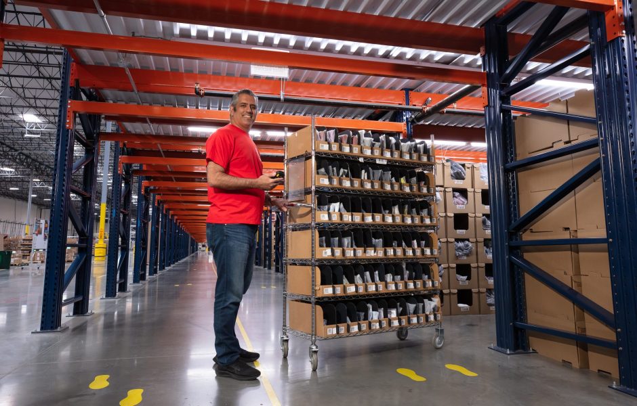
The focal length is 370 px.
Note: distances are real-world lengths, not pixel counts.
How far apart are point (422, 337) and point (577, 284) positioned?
2.05m

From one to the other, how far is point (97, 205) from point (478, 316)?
5242 centimetres

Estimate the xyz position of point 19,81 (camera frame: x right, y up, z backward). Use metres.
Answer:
(-13.22, 5.39, -16.52)

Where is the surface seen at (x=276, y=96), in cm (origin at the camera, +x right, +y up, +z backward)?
(-74, 187, -652)

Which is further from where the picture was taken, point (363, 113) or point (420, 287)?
point (363, 113)

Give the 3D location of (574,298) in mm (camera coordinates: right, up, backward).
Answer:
(2610, -978, -3805)

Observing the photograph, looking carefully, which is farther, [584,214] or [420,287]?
[420,287]

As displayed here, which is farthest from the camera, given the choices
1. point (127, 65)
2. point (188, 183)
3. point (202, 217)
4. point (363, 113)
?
point (202, 217)

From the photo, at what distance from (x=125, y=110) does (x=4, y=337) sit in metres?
3.81

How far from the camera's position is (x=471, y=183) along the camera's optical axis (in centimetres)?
752

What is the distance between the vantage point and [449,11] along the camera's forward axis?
199 inches

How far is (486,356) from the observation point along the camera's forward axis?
424 centimetres

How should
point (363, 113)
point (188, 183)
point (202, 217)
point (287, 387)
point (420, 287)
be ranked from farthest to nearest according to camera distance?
point (202, 217)
point (188, 183)
point (363, 113)
point (420, 287)
point (287, 387)

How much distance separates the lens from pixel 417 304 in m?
4.57

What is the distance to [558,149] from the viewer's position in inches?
159

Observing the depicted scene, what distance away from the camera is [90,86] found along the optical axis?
6199 millimetres

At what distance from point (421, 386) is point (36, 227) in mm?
27316

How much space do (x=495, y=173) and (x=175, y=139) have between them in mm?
7470

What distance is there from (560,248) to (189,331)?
4.97 m

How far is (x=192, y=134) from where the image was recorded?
10.9m

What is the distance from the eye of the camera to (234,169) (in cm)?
335

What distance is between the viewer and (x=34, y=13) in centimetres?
1116

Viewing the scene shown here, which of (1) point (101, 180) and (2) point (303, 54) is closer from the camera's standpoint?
(2) point (303, 54)
